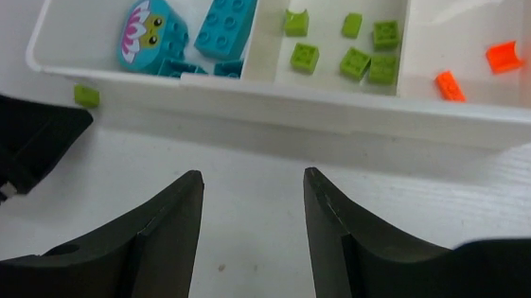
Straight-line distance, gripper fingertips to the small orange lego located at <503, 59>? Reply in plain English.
The separation between the fingertips and the small orange lego located at <503, 59> measures 0.195 m.
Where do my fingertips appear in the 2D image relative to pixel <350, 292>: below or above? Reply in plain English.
The fingertips appear above pixel <350, 292> in the 2D image.
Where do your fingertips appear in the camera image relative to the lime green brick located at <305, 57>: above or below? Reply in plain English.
The fingertips appear below the lime green brick located at <305, 57> in the camera image.
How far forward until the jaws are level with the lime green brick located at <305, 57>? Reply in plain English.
For the fingertips to be even with the lime green brick located at <305, 57>, the arm must advance 0.133 m.
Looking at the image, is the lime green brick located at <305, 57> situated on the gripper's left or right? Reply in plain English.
The lime green brick located at <305, 57> lies to the gripper's right.
